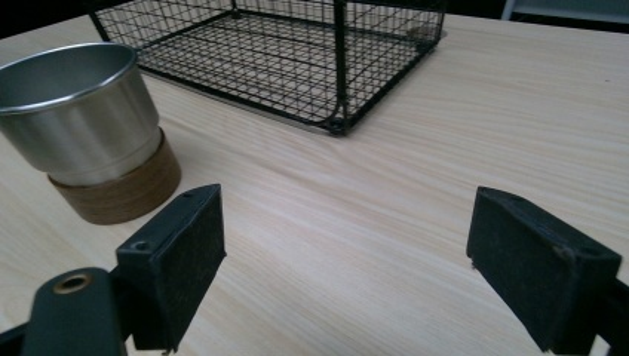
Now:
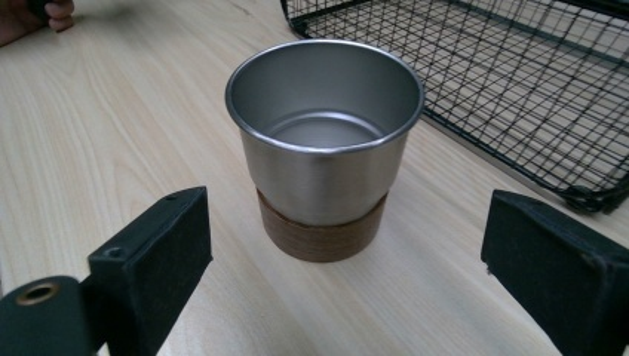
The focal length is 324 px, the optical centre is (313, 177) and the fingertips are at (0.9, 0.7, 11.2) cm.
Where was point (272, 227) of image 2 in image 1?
[70, 203]
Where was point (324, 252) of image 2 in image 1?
[118, 210]
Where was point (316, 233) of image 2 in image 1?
[97, 191]
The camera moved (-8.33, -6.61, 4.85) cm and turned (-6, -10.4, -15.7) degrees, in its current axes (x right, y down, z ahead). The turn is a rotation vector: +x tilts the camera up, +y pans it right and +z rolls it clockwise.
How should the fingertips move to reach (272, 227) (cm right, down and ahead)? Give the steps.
Same point in image 1: (70, 203)
Lens distortion: small
Corrected for the turn = (70, 203) rotated by (6, 10.4, 15.7) degrees = (156, 116)
Shift in x = 156 - 272 = -116 px
Pixels from centre = 156 - 313 = -157 px
Depth = (focal length * move right - pixels from centre * move ahead) / shift = (324 * (-8.33) - (-157) * 4.85) / (-116) = (-2698.92 - (-761.45)) / (-116) = -1937.47 / (-116) = 16.7 cm
Right of the camera = (x - centre x) * depth / focal length = (272 - 313) * 16.7 / 324 = -2.1 cm
Down from the camera = (y - centre y) * depth / focal length = (227 - 177) * 16.7 / 324 = 2.6 cm
From the fingertips = (right, down, depth) - fingertips = (-2.1, 2.6, 16.7) - (0.9, 0.7, 11.2) = (-3.0, 1.9, 5.5) cm
Would the fingertips close on that exact spot? no
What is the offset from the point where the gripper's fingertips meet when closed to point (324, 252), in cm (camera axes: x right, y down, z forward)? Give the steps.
Same point in image 1: (118, 210)
Lens distortion: small
Corrected for the turn = (118, 210) rotated by (6, 10.4, 15.7) degrees = (193, 133)
Shift in x = 193 - 324 = -131 px
Pixels from centre = 193 - 313 = -120 px
Depth = (focal length * move right - pixels from centre * move ahead) / shift = (324 * (-8.33) - (-120) * 4.85) / (-131) = (-2698.92 - (-582)) / (-131) = -2116.92 / (-131) = 16.2 cm
Right of the camera = (x - centre x) * depth / focal length = (324 - 313) * 16.2 / 324 = 0.5 cm
Down from the camera = (y - centre y) * depth / focal length = (252 - 177) * 16.2 / 324 = 3.8 cm
From the fingertips = (right, down, depth) - fingertips = (0.5, 3.8, 16.2) - (0.9, 0.7, 11.2) = (-0.4, 3.1, 5.0) cm
Would the fingertips close on that exact spot? no
